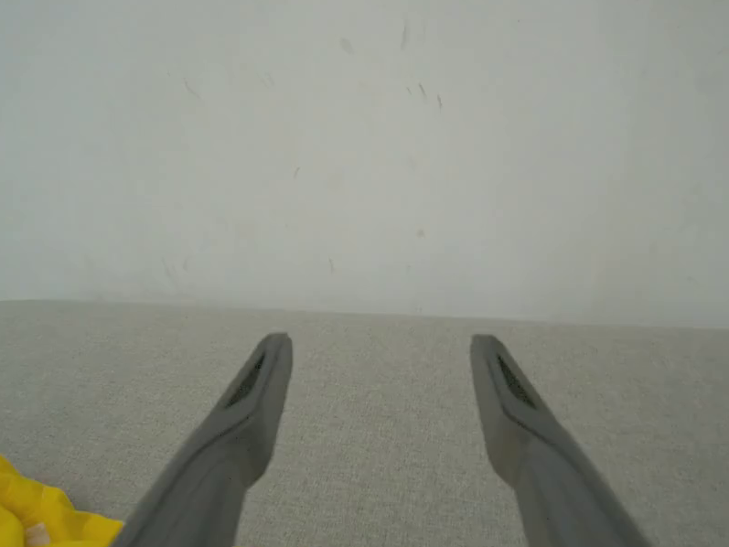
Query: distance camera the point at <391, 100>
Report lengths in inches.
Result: 19.4 in
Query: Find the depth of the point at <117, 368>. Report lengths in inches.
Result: 15.6 in
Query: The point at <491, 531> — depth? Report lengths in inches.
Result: 8.7 in
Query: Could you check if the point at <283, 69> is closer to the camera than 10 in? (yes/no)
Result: no
